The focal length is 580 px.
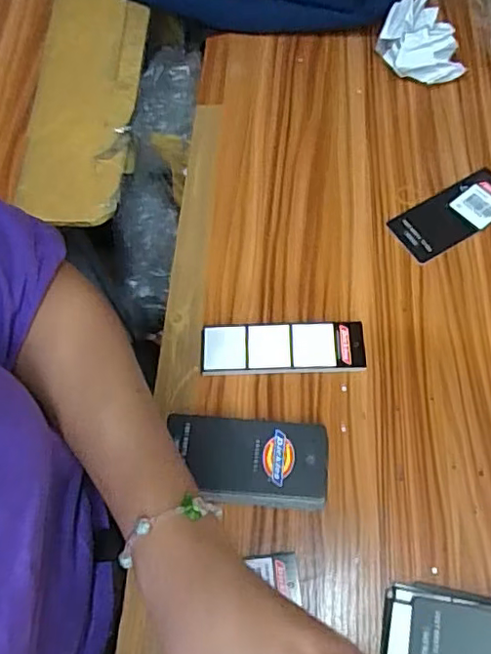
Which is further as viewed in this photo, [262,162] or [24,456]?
[262,162]

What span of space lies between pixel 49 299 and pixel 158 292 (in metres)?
0.38

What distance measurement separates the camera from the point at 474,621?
13.23 inches

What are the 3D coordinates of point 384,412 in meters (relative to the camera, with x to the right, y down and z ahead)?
(0.100, 0.062, 0.415)

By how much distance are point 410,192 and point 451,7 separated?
0.26 metres

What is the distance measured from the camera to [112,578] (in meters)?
0.46

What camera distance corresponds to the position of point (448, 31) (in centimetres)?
55.4

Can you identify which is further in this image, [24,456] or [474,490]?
[474,490]

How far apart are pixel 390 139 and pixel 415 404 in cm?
25.2

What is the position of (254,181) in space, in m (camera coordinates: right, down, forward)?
(0.008, -0.131, 0.520)

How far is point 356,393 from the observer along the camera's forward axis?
0.42 m

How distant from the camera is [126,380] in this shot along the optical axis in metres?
0.33

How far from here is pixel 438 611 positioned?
1.118ft

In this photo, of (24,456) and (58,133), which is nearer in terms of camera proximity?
(24,456)

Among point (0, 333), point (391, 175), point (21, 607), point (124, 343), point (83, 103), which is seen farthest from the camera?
point (83, 103)

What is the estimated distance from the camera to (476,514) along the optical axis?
381mm

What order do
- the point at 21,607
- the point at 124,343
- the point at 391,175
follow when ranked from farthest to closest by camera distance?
the point at 391,175, the point at 124,343, the point at 21,607

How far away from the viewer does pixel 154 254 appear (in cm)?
67.6

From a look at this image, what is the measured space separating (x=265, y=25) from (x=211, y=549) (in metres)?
0.52

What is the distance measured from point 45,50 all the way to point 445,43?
1.326 feet

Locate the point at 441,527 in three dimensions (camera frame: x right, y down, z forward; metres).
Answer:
(0.130, 0.133, 0.380)

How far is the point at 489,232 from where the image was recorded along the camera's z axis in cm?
48.0

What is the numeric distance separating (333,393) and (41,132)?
0.37 metres
